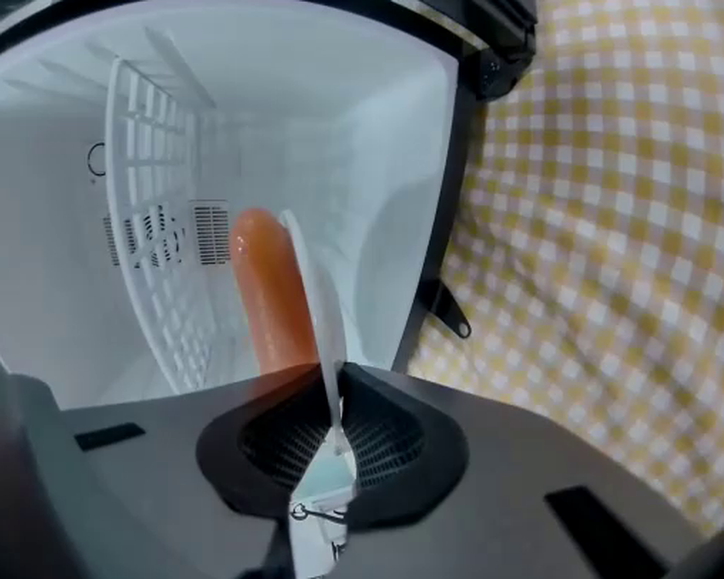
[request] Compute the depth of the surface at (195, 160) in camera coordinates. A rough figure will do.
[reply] About 0.20 m.
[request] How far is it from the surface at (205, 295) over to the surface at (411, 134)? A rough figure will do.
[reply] Roughly 0.35 m.
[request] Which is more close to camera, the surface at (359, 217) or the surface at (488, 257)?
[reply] The nearer one is the surface at (488, 257).
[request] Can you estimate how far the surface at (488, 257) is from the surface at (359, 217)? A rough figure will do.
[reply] Straight line: 0.12 m.
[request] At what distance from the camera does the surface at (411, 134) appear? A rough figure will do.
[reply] Roughly 0.12 m.
